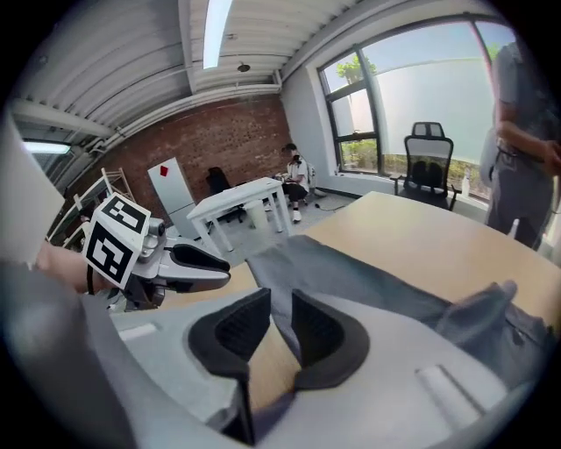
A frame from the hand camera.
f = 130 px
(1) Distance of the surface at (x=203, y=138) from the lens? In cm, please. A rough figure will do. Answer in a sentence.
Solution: In camera coordinates, the surface at (x=203, y=138) has a depth of 218 cm.
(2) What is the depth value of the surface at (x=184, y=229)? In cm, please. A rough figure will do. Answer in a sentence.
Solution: From where the picture was taken, the surface at (x=184, y=229) is about 209 cm away.
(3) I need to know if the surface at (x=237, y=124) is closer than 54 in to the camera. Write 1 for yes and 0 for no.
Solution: 0
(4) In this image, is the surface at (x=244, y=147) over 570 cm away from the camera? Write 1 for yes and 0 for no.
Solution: 0
